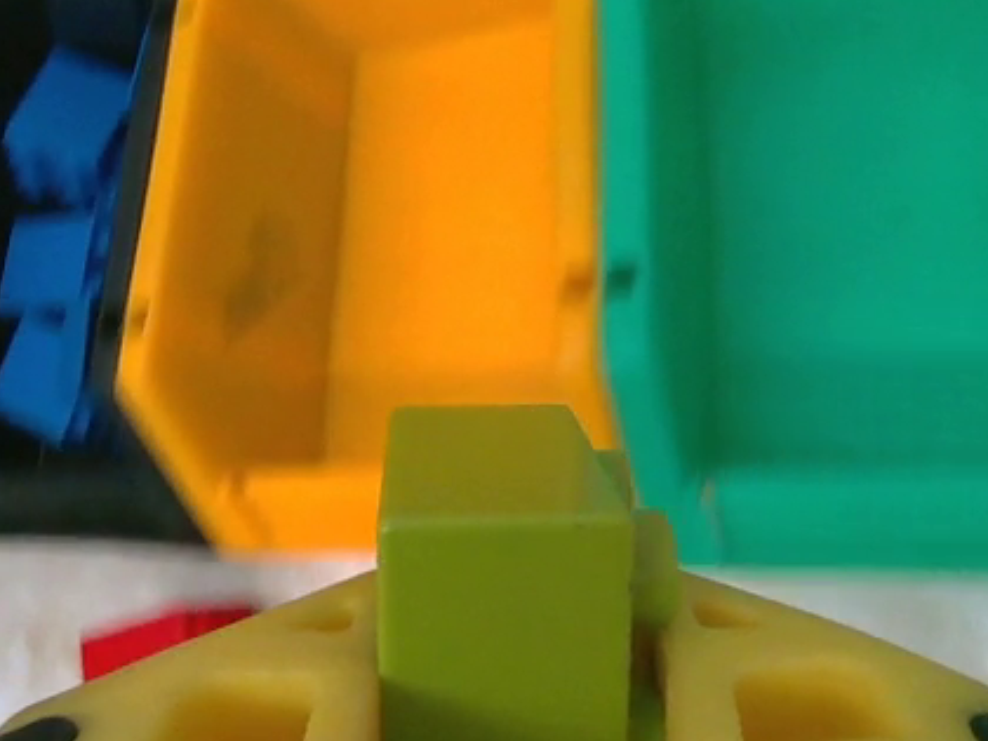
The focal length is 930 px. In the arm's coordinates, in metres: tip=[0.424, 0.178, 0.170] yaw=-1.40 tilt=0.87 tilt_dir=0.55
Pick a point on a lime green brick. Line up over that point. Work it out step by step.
Lime green brick: pixel (495, 556)
Going straight down, the gripper lands at: (754, 605)
Error right in the image ≈ 0.011 m, after correcting for the viewing angle (in raw pixels, the point is left of the landing spot)
Error up in the image ≈ 0.004 m
Image right, in the arm's axes = (cos(yaw), sin(yaw)) = (cos(-1.40), sin(-1.40)) = (0.170, -0.985)
Image up, in the arm's axes = (-sin(yaw), cos(yaw)) = (0.985, 0.170)
Move = error right · image right + error up · image up = 0.011 · (0.170, -0.985) + 0.004 · (0.985, 0.170) = (0.006, -0.010) m
Goal = tip + move = (0.424, 0.178) + (0.006, -0.010) = (0.430, 0.168) m
Distance to move = √(0.006² + (-0.010)²) = 0.012 m
Lined up before moving (within 0.02 m)? 0.012 < 0.02, so yes
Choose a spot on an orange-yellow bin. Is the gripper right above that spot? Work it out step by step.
Orange-yellow bin: pixel (370, 403)
Going straight down, the gripper lands at: (754, 605)
Error right in the image ≈ -0.110 m
Error up in the image ≈ 0.058 m
Image right, in the arm's axes = (cos(yaw), sin(yaw)) = (cos(-1.40), sin(-1.40)) = (0.170, -0.985)
Image up, in the arm's axes = (-sin(yaw), cos(yaw)) = (0.985, 0.170)
Move = error right · image right + error up · image up = -0.110 · (0.170, -0.985) + 0.058 · (0.985, 0.170) = (0.038, 0.118) m
Goal = tip + move = (0.424, 0.178) + (0.038, 0.118) = (0.462, 0.296) m
Distance to move = √(0.038² + 0.118²) = 0.124 m
Lined up (within 0.02 m)? 0.124 ≥ 0.02, so no
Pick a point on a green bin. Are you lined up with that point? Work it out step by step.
Green bin: pixel (923, 509)
Going straight down, the gripper lands at: (754, 605)
Error right in the image ≈ 0.042 m
Error up in the image ≈ 0.018 m
Image right, in the arm's axes = (cos(yaw), sin(yaw)) = (cos(-1.40), sin(-1.40)) = (0.170, -0.985)
Image up, in the arm's axes = (-sin(yaw), cos(yaw)) = (0.985, 0.170)
Move = error right · image right + error up · image up = 0.042 · (0.170, -0.985) + 0.018 · (0.985, 0.170) = (0.025, -0.038) m
Goal = tip + move = (0.424, 0.178) + (0.025, -0.038) = (0.449, 0.140) m
Distance to move = √(0.025² + (-0.038)²) = 0.045 m
Lined up (within 0.02 m)? 0.045 ≥ 0.02, so no
